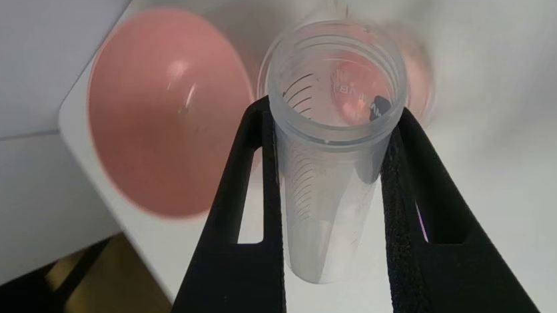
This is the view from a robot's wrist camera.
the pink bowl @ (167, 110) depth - 15 inches
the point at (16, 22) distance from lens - 13 inches
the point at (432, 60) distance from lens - 11 inches
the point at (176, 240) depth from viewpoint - 16 inches
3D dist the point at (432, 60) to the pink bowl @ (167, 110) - 9 inches
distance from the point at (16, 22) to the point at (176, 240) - 9 inches
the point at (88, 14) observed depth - 14 inches
